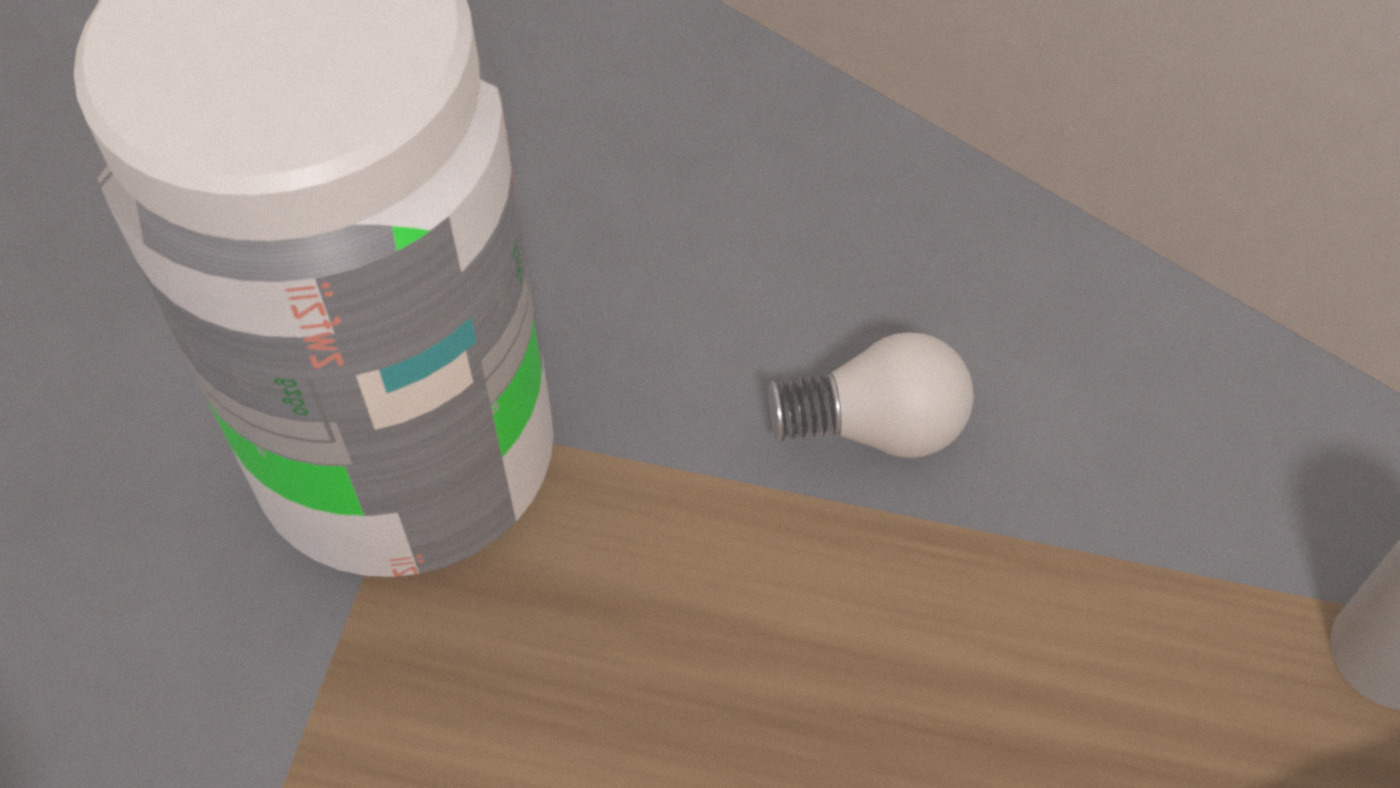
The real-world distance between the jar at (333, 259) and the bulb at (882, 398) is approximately 13.5 cm.
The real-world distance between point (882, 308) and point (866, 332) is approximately 0.8 cm.
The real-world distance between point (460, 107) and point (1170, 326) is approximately 20.0 cm.
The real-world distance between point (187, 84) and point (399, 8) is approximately 3.5 cm.
